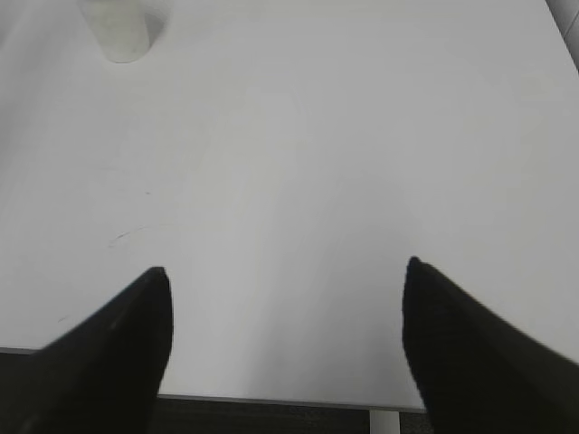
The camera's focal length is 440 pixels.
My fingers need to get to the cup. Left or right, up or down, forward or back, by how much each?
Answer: left by 0.164 m, up by 0.042 m, forward by 0.392 m
